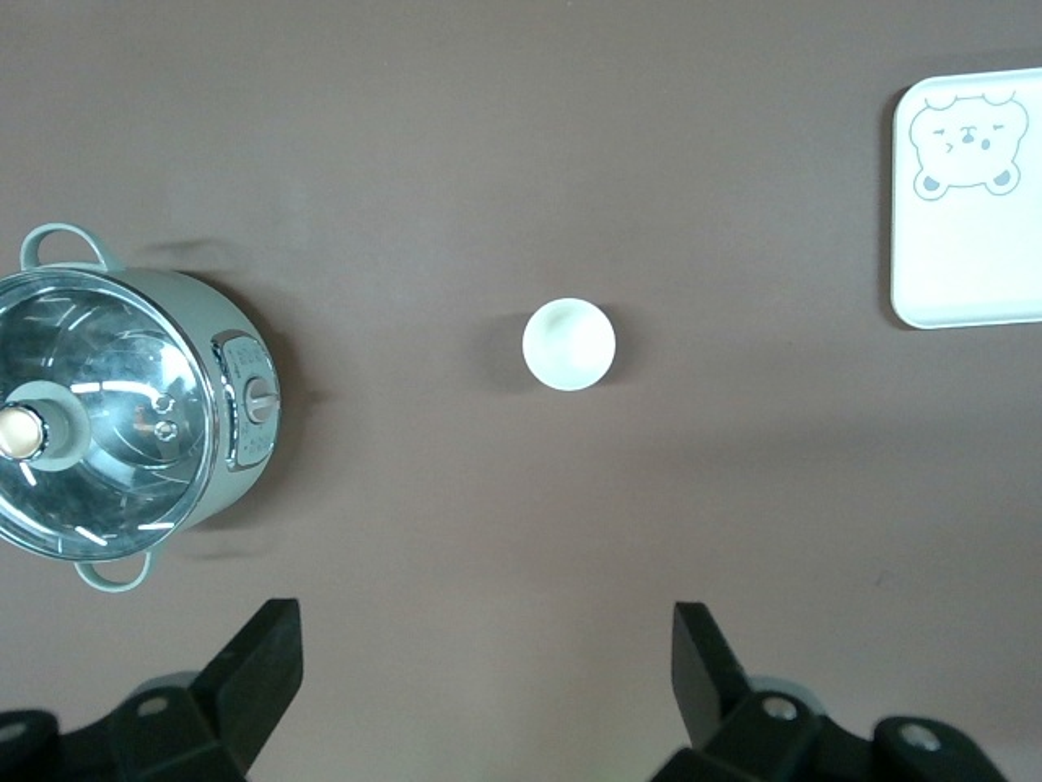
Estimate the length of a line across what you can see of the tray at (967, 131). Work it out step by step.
Physical span ~ 21.9 cm
Opposite edges: (967, 75), (967, 325)
Span in pixels = 325 - 75 = 250 px
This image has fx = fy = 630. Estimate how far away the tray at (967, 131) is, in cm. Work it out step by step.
Depth = focal length * physical span / span in pixels = 630 * 21.9 / 250 = 55.2 cm
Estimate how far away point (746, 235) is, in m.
0.589
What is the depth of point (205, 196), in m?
0.609
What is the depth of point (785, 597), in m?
0.638
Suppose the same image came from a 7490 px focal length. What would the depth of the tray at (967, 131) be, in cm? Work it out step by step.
Depth = focal length * physical span / span in pixels = 7490 * 21.9 / 250 = 656.1 cm
